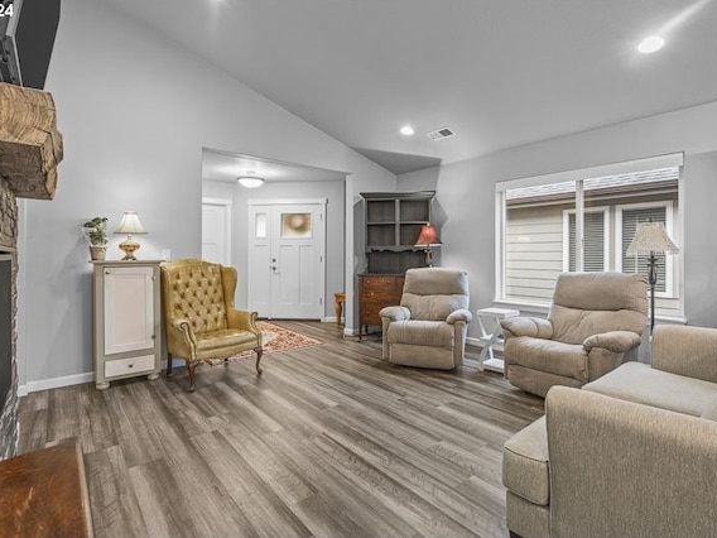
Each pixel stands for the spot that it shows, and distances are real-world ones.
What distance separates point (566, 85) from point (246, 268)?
5422 mm

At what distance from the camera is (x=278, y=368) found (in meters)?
3.84

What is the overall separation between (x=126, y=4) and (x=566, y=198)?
475 centimetres

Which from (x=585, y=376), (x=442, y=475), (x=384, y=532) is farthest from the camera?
(x=585, y=376)

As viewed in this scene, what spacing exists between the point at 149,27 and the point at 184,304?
276 cm

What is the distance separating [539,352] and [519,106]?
231 centimetres

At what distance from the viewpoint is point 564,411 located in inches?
49.2

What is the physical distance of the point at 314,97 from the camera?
427 centimetres

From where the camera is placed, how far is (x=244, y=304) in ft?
22.1

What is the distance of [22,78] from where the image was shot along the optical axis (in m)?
1.40

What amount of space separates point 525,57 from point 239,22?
251 centimetres

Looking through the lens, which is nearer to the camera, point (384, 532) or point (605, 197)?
point (384, 532)

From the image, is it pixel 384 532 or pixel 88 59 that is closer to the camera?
pixel 384 532

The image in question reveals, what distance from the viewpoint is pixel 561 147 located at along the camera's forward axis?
3.95m

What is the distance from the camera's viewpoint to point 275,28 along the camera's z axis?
337cm

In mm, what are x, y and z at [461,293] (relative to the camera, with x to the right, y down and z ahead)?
(1155, 277, 4199)

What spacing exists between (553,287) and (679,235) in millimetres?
1233

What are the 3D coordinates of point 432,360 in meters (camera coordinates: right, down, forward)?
(0.72, 0.89, 3.63)

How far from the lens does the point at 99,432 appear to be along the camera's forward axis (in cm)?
244

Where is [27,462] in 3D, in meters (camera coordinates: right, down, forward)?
(-0.73, 0.43, 0.82)

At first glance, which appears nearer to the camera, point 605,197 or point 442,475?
point 442,475

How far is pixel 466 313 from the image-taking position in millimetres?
3673

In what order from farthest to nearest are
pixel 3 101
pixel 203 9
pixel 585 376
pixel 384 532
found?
pixel 203 9
pixel 585 376
pixel 384 532
pixel 3 101
